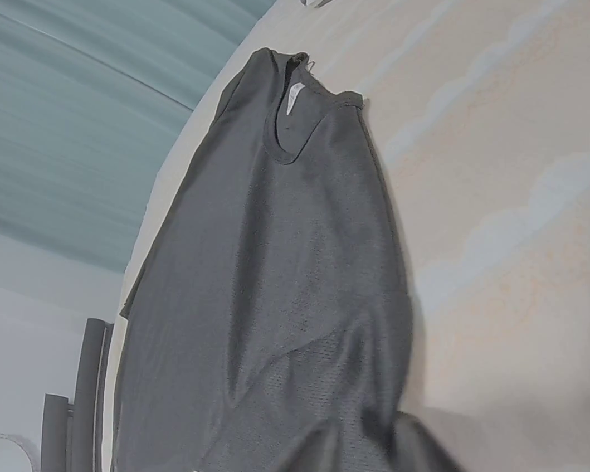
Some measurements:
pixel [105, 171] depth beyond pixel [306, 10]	136 centimetres.
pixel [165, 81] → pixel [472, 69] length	172 centimetres.
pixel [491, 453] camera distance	6 centimetres.
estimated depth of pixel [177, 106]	156 centimetres.
